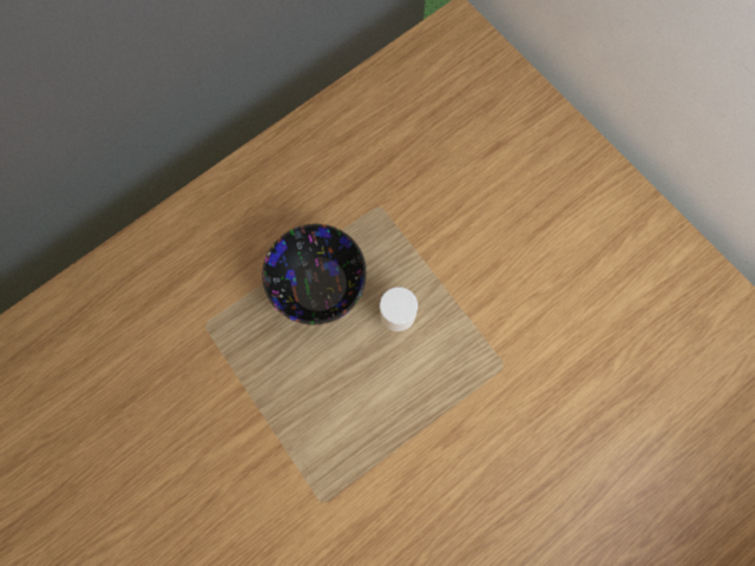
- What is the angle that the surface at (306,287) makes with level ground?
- 0 deg
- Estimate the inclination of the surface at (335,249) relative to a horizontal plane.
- 56 deg
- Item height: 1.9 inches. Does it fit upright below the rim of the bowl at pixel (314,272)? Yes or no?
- yes
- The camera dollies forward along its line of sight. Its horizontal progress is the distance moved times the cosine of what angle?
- 75 deg
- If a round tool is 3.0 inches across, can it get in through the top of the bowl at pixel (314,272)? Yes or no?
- yes
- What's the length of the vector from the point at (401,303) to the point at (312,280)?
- 6.5 inches
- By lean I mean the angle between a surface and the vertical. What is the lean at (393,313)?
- 89 deg
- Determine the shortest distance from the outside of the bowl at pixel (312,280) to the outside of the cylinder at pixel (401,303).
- 1.2 inches
